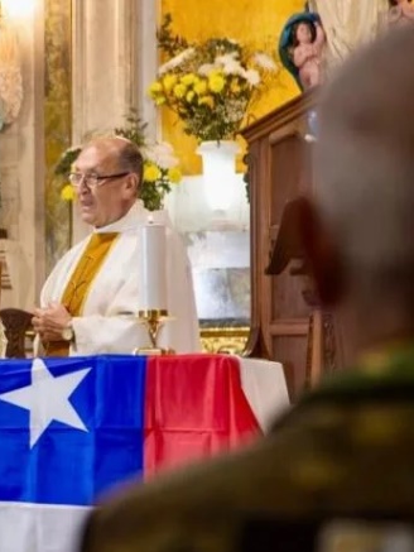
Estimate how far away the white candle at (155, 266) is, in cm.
716.4
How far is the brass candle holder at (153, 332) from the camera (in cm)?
714.7
